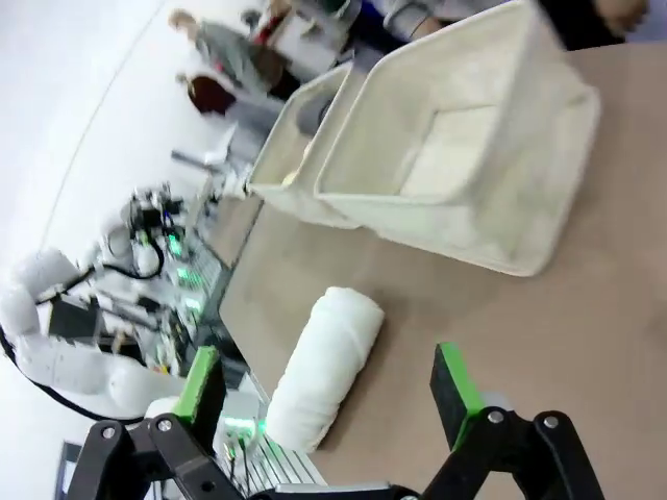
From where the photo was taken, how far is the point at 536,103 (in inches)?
10.28

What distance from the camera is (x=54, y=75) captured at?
3444mm

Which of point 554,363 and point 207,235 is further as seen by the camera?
point 207,235

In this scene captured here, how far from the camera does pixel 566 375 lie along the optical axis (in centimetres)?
24.6

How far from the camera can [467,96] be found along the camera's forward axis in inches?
17.35

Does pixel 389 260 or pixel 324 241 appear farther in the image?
pixel 324 241

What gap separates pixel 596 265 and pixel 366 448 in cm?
30.8

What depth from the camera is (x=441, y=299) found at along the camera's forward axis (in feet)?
1.294

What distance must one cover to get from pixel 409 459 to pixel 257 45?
279.6cm

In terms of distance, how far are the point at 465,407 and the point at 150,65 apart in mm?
5712

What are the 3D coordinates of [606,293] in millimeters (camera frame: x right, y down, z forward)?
(213, 28, 242)

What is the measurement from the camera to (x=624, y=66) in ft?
0.891

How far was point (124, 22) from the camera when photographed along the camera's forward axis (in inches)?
156.36

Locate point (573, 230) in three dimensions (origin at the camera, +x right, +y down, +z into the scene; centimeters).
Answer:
(21.0, -2.4, 28.6)

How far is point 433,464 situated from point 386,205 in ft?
0.811

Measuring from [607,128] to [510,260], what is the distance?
0.552 ft

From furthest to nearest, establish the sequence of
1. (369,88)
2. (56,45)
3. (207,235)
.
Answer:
(56,45) → (207,235) → (369,88)

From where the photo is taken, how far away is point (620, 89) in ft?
0.894

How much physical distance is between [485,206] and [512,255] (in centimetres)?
7.4

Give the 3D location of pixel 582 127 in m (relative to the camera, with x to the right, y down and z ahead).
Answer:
(0.242, -0.127, 0.298)

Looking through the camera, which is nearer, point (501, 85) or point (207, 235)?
point (501, 85)

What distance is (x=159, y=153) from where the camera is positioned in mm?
4634

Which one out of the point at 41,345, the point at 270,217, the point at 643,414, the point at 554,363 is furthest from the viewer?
the point at 270,217
